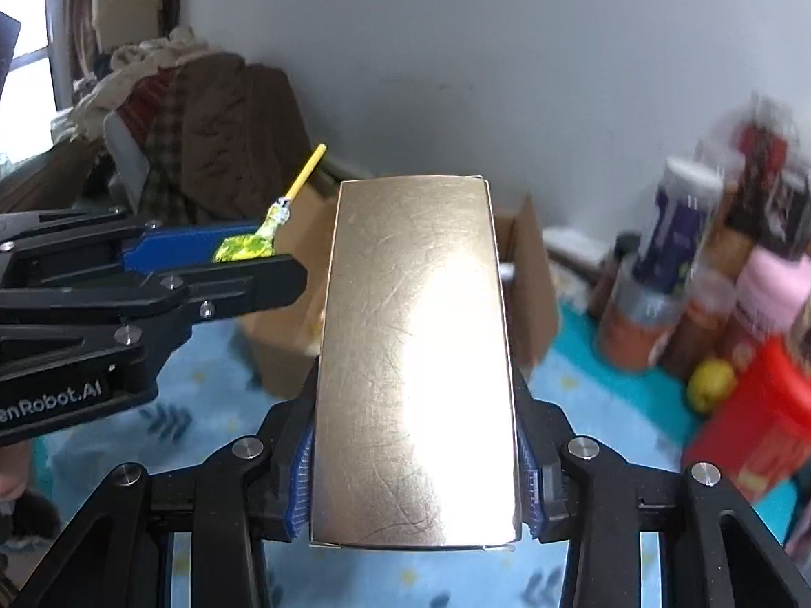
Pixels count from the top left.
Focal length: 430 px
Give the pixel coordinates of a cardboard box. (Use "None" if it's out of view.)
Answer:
(x=281, y=355)
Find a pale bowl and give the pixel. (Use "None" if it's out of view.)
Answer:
None
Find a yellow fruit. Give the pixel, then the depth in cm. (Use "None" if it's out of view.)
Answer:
(x=711, y=383), 34 cm
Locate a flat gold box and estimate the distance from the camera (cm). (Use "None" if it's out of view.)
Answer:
(x=418, y=355), 9 cm
